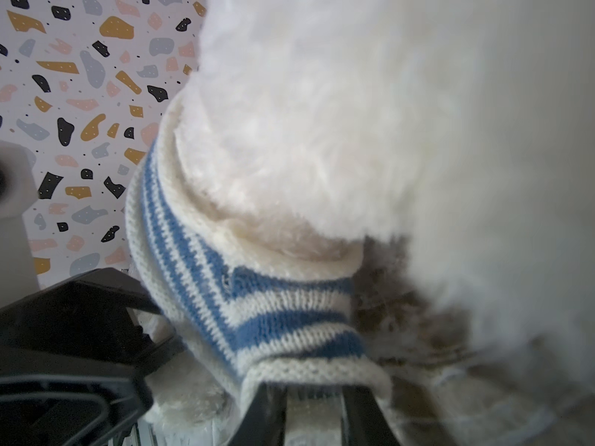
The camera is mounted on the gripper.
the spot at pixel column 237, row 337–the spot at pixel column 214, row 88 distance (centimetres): 7.7
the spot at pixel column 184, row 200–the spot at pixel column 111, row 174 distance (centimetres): 63.8
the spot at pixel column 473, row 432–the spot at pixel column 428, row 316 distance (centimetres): 3.4
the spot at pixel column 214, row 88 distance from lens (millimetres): 82
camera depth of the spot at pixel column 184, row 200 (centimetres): 9.2
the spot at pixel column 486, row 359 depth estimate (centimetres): 8.1
